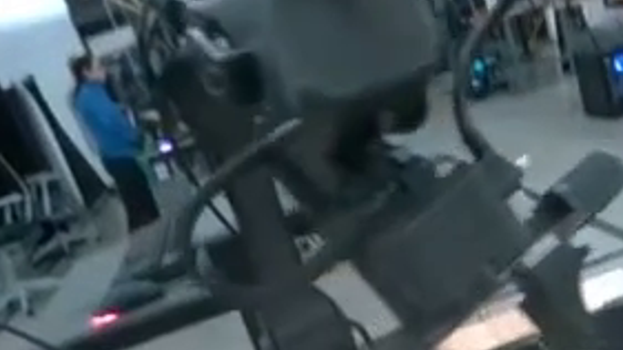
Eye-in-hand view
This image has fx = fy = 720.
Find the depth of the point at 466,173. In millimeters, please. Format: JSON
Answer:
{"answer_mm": 265}
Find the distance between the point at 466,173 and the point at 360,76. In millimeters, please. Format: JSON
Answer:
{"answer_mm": 53}
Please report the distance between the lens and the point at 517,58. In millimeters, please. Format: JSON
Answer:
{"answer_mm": 6338}
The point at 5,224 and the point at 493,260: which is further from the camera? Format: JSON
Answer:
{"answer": "point at 5,224"}
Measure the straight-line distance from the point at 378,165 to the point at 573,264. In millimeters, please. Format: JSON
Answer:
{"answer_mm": 93}
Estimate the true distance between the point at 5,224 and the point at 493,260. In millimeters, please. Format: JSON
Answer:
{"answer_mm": 5479}
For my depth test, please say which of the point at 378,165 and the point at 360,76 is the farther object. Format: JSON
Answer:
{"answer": "point at 378,165"}
